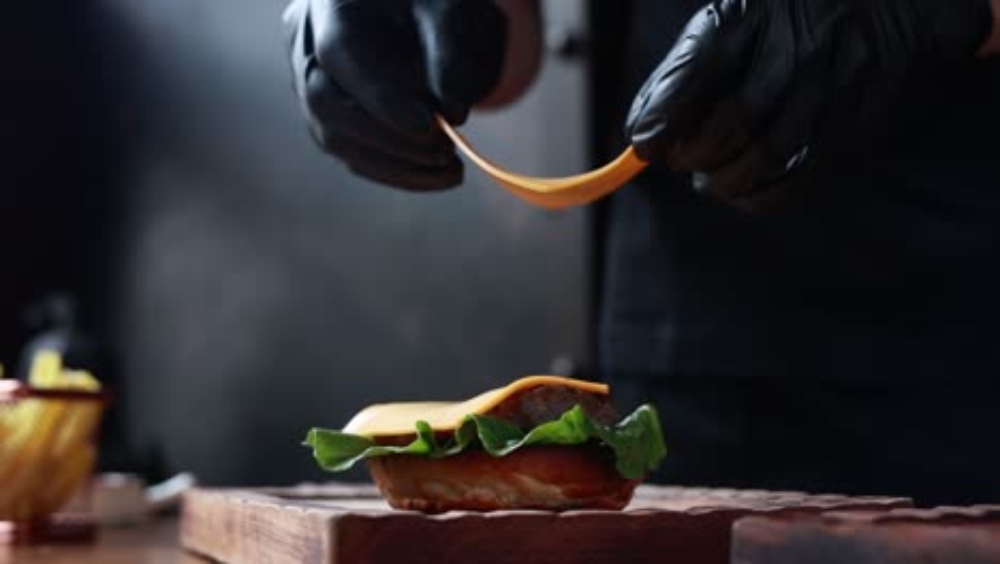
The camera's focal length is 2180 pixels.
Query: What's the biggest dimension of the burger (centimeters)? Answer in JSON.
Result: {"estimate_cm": 13.9}
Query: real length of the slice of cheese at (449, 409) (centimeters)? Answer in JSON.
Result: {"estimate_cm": 10.7}
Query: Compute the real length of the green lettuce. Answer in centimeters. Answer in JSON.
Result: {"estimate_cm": 13.8}
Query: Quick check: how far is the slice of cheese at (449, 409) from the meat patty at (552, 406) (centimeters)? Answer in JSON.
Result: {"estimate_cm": 4.1}
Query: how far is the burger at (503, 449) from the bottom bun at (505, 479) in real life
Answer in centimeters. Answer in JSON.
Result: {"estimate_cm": 1.3}
